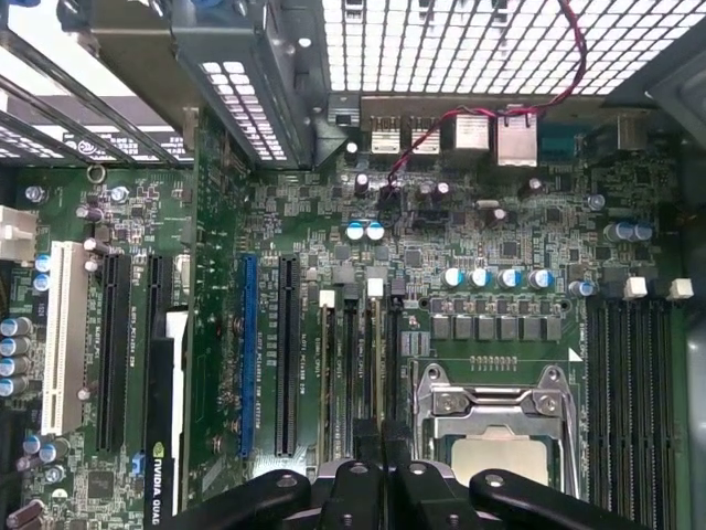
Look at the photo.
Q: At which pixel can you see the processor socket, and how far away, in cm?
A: (496, 443), 19 centimeters
